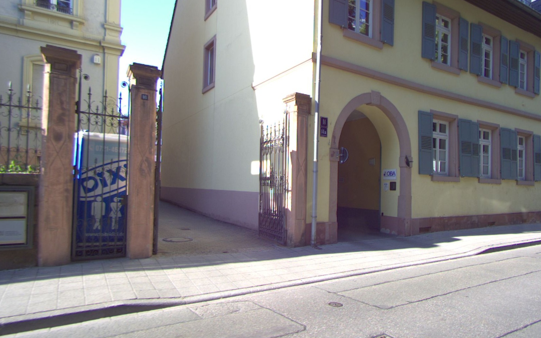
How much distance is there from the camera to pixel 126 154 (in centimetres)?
620

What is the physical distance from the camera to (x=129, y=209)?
20.1 ft

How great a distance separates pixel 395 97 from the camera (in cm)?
1004

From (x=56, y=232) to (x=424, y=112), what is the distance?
1017cm

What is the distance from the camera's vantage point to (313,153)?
8.13m

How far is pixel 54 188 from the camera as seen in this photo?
551cm

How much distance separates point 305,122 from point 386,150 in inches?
149

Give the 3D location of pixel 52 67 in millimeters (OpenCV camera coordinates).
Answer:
(-3597, -1601, 5583)

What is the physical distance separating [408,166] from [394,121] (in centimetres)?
140

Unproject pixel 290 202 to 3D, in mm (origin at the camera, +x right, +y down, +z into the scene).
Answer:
(464, 749, 7918)

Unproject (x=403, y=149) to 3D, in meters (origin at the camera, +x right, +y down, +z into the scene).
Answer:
(4.01, -0.57, 10.19)

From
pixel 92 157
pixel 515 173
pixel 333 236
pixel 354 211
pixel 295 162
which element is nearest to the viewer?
pixel 92 157

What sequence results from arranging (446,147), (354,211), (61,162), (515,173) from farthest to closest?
(515,173) → (354,211) → (446,147) → (61,162)

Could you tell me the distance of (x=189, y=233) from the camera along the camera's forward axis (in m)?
8.88

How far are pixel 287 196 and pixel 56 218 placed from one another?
4.63m

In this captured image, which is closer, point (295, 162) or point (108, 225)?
point (108, 225)

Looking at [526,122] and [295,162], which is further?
[526,122]

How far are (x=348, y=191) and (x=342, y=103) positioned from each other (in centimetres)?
507

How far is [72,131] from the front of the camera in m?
5.94

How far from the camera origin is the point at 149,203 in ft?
20.7

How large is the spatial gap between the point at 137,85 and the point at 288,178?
3770 millimetres

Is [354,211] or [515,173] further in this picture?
[515,173]

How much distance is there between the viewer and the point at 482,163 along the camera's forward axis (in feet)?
42.6
